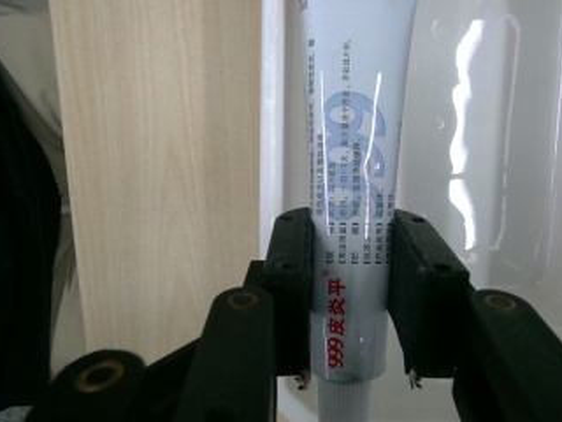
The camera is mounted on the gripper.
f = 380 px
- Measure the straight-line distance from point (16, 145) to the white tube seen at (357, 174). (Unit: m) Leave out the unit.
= 0.331
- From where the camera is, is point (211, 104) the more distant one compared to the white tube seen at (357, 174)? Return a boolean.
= True
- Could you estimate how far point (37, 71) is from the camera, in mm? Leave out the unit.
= 328
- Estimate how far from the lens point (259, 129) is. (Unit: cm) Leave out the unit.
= 24.5
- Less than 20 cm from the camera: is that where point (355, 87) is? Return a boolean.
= True
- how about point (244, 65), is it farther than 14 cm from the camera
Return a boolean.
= True
